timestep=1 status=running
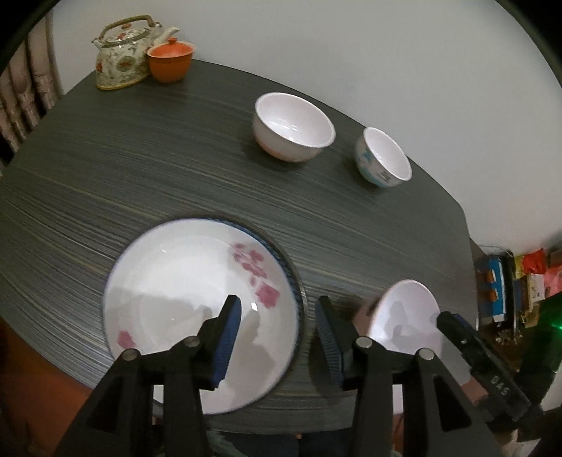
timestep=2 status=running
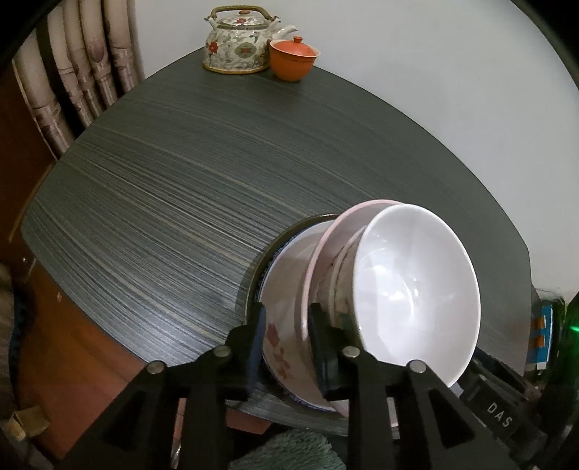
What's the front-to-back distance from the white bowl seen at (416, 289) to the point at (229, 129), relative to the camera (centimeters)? 10.8cm
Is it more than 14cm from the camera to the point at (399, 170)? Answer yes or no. Yes
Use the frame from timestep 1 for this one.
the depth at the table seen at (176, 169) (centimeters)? 22.5cm
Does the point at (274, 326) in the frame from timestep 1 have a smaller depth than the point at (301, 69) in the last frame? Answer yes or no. Yes
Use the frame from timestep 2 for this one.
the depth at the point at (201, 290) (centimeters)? 18.5cm
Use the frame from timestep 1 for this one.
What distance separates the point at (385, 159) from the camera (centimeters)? 35.1cm
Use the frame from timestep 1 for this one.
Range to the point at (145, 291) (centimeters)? 16.3cm
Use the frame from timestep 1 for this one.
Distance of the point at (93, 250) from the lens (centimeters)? 16.2cm
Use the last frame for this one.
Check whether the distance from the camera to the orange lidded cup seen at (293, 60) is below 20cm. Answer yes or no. No
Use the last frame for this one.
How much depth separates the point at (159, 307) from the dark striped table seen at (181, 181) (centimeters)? 4.2cm
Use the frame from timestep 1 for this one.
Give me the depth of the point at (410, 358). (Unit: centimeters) 6.6cm
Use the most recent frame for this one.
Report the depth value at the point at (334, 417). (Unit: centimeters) 17.2cm
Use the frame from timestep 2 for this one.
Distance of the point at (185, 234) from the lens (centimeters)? 19.8cm
